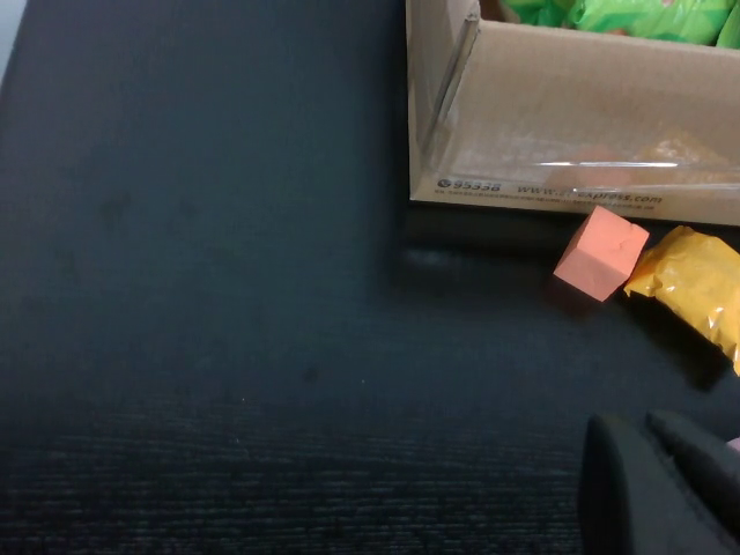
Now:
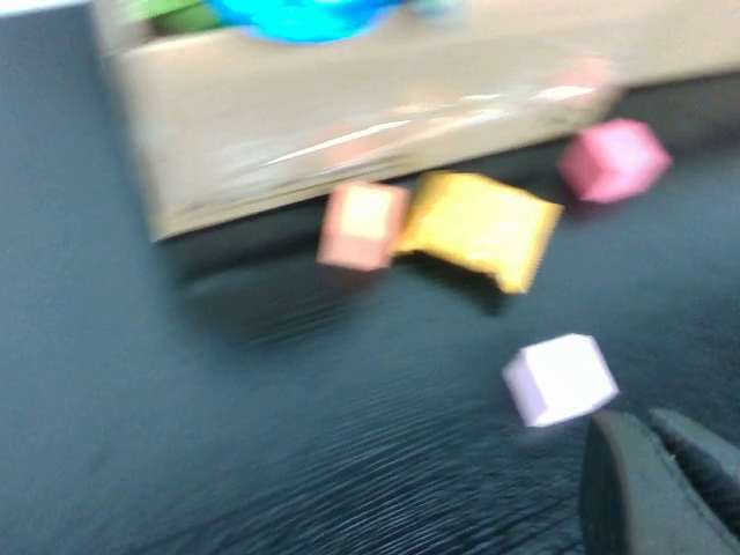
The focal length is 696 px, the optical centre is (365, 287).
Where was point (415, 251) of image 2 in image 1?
[652, 298]
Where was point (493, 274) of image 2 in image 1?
[730, 351]
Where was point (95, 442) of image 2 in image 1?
[311, 358]
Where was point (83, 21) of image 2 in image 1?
out of view
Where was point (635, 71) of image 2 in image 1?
out of view
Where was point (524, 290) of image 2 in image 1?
out of view
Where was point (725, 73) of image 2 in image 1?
out of view
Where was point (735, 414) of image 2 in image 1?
out of view
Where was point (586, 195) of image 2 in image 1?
out of view
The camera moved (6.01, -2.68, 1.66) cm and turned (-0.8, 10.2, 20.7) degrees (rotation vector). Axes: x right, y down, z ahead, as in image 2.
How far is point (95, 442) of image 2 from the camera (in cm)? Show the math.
Same point in image 1: (311, 358)
Lens distortion: small
With the camera's turn undone = (311, 358) rotated by (0.8, -10.2, -20.7) degrees = (214, 388)
Disparity in x = 214 − 95 = 119 px
Pixels from centre = 214 − 365 = -151 px
Depth = (focal length × move right − pixels from centre × move ahead) / disparity = (696 × 6.01 − (-151) × 1.66) / 119 = (4182.96 − (-250.66)) / 119 = 4433.62 / 119 = 37.3 cm
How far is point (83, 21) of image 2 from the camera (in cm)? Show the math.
Same point in image 1: out of view, so can't triangulate
Depth by eye ≈ 53.7 cm
